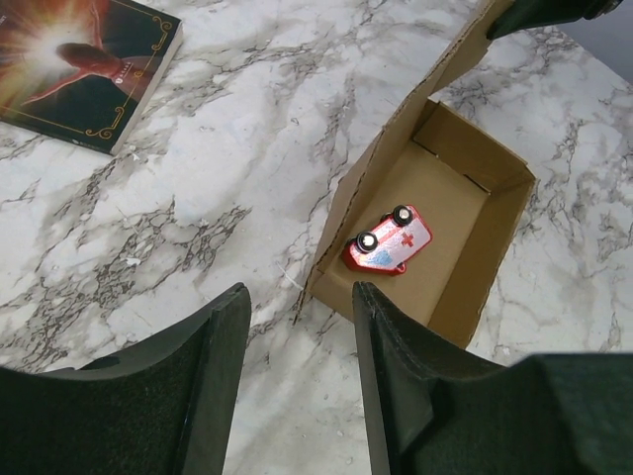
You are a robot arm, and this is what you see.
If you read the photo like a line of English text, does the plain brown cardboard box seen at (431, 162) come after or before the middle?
after
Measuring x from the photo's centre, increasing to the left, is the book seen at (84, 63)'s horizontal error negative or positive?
positive
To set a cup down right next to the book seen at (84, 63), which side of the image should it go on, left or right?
left
